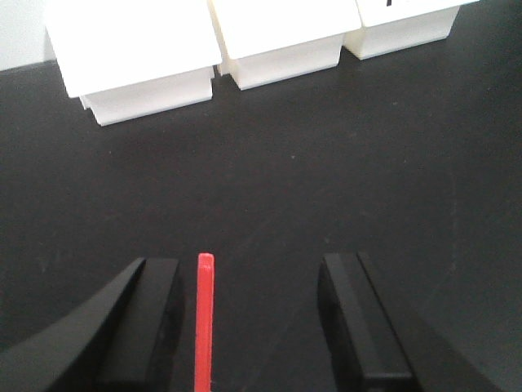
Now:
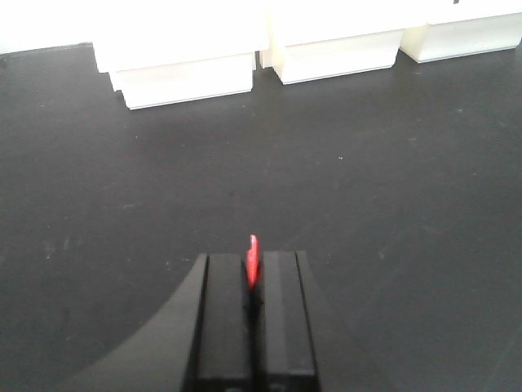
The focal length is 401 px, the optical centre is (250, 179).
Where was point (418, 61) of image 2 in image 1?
[360, 58]
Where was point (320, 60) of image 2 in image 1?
[271, 67]
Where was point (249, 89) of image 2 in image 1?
[210, 97]
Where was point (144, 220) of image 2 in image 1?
[125, 229]
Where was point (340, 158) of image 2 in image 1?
[292, 156]
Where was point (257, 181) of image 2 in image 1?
[221, 185]
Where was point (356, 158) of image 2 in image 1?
[305, 156]
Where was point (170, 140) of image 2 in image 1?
[141, 153]
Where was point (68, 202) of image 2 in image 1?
[54, 219]
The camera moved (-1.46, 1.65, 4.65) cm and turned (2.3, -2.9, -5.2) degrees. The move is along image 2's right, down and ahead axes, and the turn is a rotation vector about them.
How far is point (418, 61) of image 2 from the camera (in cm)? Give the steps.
Match in image 1: (360, 58)
Lens distortion: small
Corrected for the turn = (360, 58) rotated by (-2.3, 2.9, 5.2) degrees = (391, 85)
Disparity in x = 391 − 418 = -27 px
Pixels from centre = 391 − 250 = 141 px
Depth = (focal length × move right − pixels from centre × move ahead) ÷ disparity = (401 × (-1.46) − 141 × 4.65) ÷ (-27) = (-585.46 − 655.65) ÷ (-27) = -1241.11 ÷ (-27) = 46.0 cm
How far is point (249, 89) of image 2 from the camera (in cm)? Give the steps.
Match in image 1: (210, 97)
Lens distortion: small
Corrected for the turn = (210, 97) rotated by (-2.3, 2.9, 5.2) degrees = (237, 112)
Disparity in y = 112 − 89 = 23 px
Pixels from centre = 112 − 179 = -67 px
Depth = (focal length × move down − pixels from centre × move ahead) ÷ disparity = (401 × 1.65 − (-67) × 4.65) ÷ 23 = (661.65 − (-311.55)) ÷ 23 = 973.2 ÷ 23 = 42.3 cm
